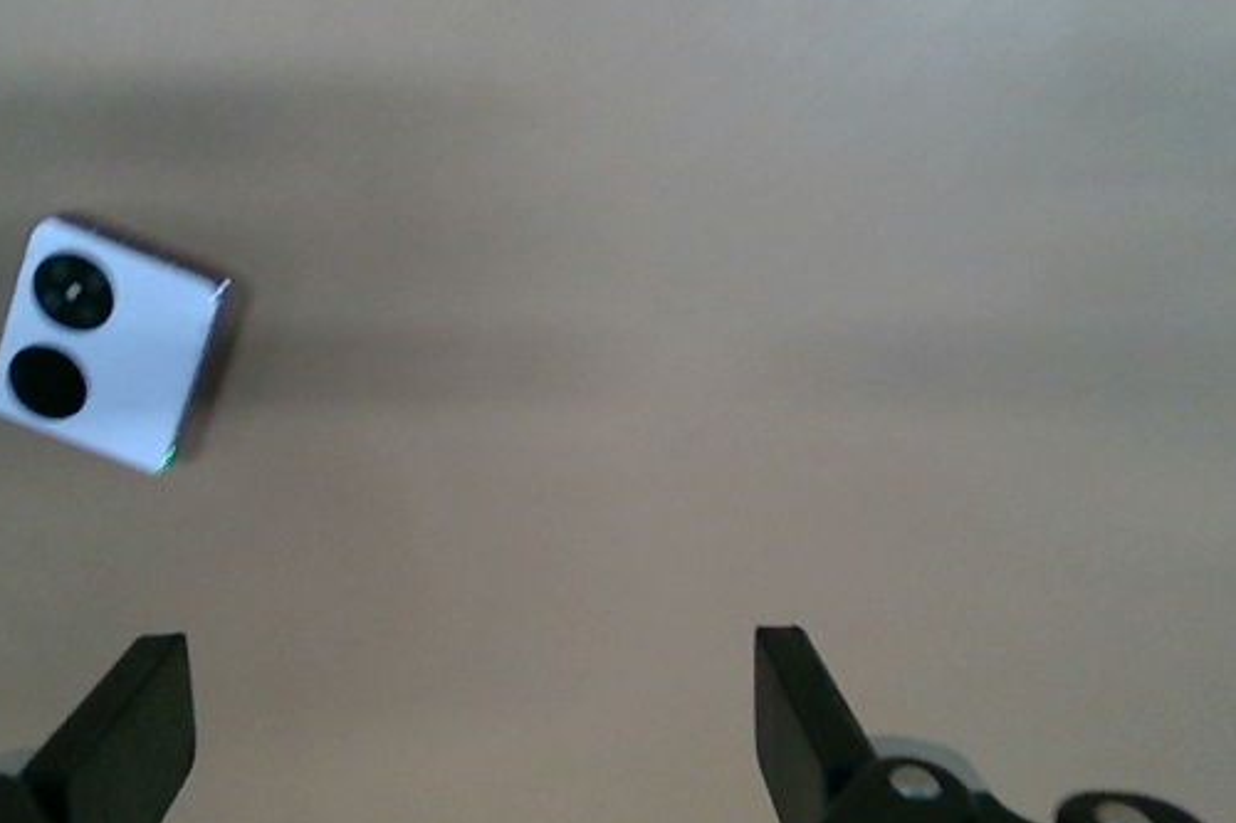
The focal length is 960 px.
[INFO] object width the phone at column 100, row 349: 7.5 centimeters.
[INFO] the phone at column 100, row 349 depth value: 36.2 centimeters.
